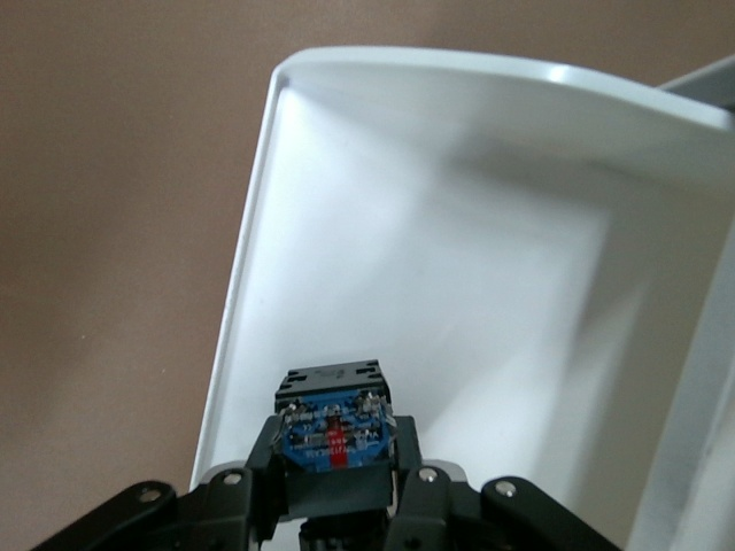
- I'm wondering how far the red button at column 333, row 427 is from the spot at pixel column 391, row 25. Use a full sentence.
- The distance separating the spot at pixel column 391, row 25 and the red button at column 333, row 427 is roughly 263 millimeters.
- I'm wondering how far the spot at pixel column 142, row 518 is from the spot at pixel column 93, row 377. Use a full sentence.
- The distance separating the spot at pixel column 93, row 377 and the spot at pixel column 142, row 518 is roughly 244 millimeters.
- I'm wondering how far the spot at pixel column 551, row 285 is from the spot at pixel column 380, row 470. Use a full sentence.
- The distance separating the spot at pixel column 380, row 470 and the spot at pixel column 551, row 285 is roughly 97 millimeters.
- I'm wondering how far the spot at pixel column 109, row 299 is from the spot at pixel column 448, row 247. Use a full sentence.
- The distance separating the spot at pixel column 448, row 247 and the spot at pixel column 109, row 299 is roughly 239 millimeters.
